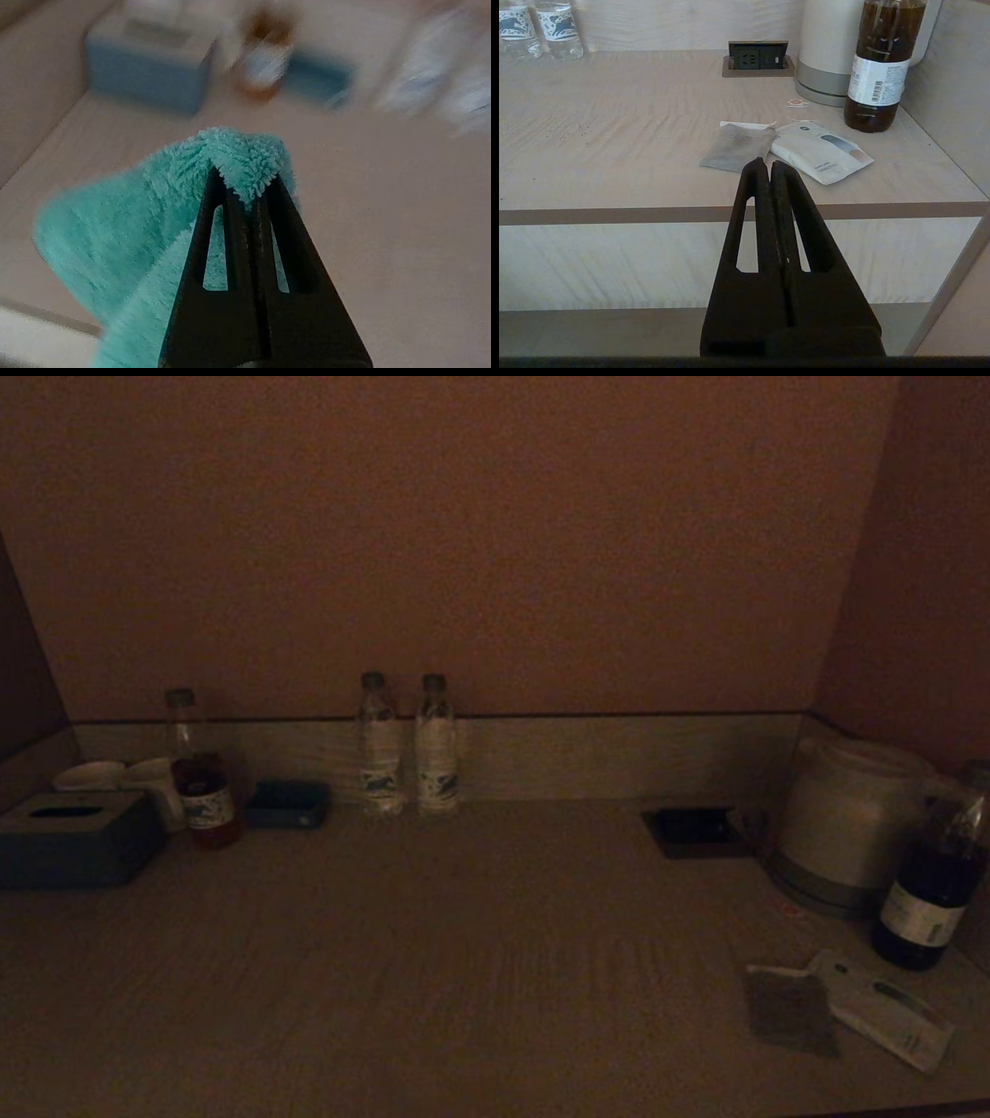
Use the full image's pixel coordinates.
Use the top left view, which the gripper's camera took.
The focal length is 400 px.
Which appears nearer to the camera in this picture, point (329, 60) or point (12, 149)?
point (12, 149)

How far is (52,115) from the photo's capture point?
460 millimetres

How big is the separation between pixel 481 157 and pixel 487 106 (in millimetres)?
77

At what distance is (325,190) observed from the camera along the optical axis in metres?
0.502

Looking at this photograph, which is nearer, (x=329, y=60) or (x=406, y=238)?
(x=406, y=238)

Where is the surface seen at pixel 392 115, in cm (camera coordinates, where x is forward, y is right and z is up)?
(66.7, 23.6, 11.1)

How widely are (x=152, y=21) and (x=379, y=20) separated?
34.2 centimetres

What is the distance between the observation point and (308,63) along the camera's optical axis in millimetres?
654

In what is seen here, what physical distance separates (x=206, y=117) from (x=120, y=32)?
0.525ft

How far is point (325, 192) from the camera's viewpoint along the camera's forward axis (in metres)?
0.500

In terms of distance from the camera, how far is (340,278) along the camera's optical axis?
41.2cm

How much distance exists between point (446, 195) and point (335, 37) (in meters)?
0.295

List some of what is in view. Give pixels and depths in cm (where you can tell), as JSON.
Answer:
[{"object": "grey tissue box", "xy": [148, 64], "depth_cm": 49.7}, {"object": "cloth", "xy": [122, 238]}]

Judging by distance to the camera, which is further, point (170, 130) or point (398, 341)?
point (170, 130)

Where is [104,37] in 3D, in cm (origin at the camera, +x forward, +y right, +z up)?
(48.5, -17.9, 18.6)

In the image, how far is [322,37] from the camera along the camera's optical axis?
0.649m

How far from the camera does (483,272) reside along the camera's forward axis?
46.3 centimetres

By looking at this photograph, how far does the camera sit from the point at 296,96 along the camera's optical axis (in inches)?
25.44
